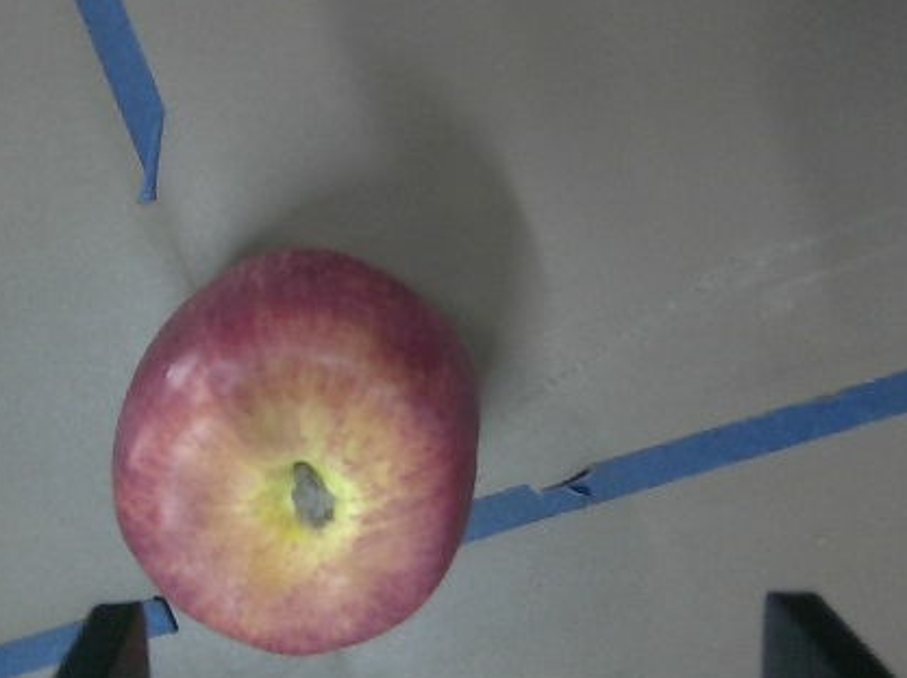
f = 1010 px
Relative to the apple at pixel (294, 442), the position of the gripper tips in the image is lower.
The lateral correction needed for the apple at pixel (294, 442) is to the left.
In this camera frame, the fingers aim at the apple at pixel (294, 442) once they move up.
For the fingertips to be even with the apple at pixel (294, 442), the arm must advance 26 millimeters.
